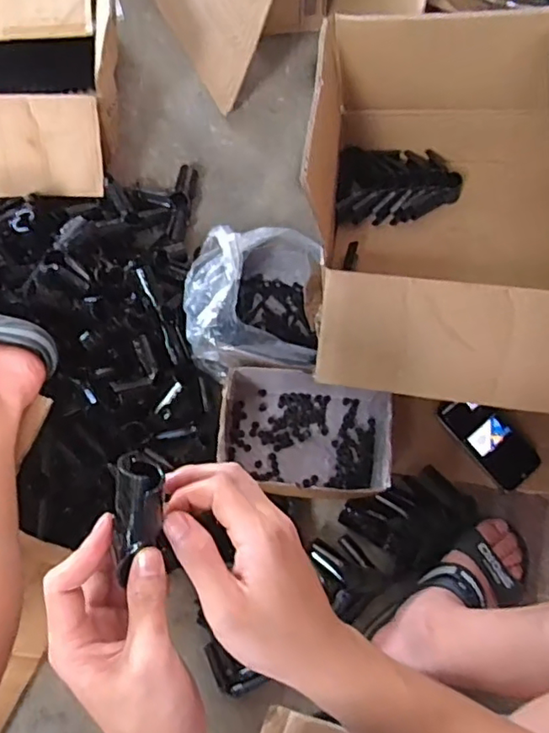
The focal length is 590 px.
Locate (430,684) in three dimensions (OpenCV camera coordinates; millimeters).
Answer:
(100, 203, 374)

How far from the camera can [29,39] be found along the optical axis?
894 mm

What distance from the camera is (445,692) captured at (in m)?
0.377

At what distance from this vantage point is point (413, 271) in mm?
878

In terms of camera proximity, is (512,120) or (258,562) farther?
(512,120)

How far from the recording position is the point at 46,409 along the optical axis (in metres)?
0.682

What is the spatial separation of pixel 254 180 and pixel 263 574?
2.419ft

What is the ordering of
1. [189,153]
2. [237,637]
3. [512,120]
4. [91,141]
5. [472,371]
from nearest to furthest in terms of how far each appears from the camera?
[237,637] < [472,371] < [512,120] < [91,141] < [189,153]

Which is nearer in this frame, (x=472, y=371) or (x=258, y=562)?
(x=258, y=562)

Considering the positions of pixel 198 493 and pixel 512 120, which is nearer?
pixel 198 493

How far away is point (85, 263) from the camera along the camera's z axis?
0.763 m

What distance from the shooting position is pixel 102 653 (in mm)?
336

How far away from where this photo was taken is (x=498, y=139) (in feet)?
2.532

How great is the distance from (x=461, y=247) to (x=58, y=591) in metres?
0.699

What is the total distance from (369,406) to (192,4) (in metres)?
0.740

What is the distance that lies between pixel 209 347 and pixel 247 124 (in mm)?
451

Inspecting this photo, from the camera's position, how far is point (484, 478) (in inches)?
31.02

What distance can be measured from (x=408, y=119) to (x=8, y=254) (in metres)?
0.592

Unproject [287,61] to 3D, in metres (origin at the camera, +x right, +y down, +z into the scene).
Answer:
(0.023, -0.538, 1.033)

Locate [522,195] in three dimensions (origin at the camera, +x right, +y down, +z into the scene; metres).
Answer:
(0.322, -0.222, 0.761)

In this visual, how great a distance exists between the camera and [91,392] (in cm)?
71.0

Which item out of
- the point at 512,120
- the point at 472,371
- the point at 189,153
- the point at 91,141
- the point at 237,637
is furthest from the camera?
the point at 189,153

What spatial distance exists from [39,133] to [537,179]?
674 millimetres
